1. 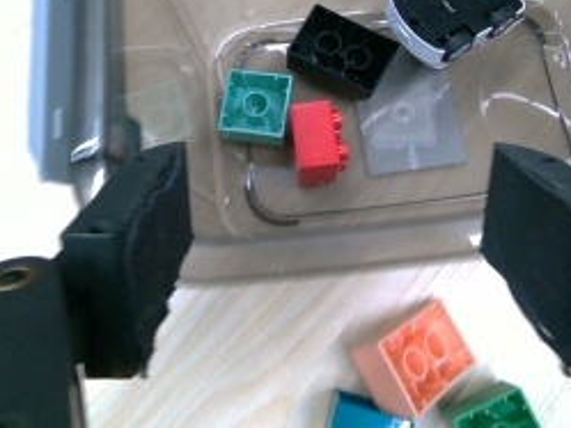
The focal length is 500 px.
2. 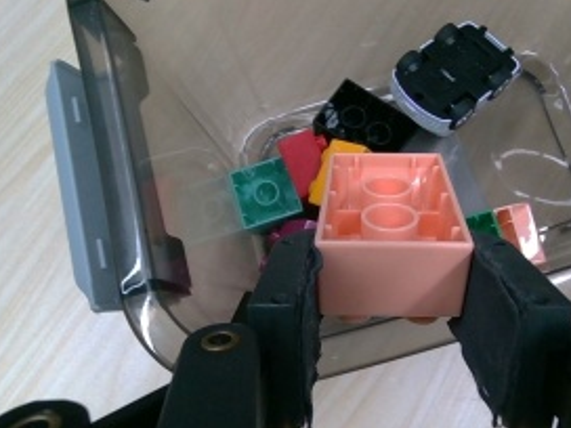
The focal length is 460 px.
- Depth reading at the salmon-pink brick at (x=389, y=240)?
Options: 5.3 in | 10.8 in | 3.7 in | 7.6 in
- 3.7 in
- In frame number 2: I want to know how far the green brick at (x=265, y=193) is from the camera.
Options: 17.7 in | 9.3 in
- 9.3 in
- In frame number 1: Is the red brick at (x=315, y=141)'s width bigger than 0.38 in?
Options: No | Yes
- Yes
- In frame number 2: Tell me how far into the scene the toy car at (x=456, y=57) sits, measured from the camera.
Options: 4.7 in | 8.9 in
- 8.9 in
